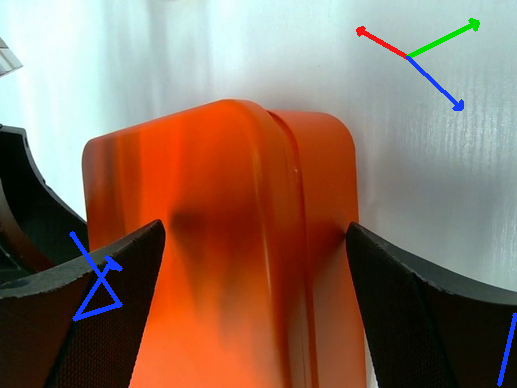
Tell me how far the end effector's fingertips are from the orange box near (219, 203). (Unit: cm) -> 3.2
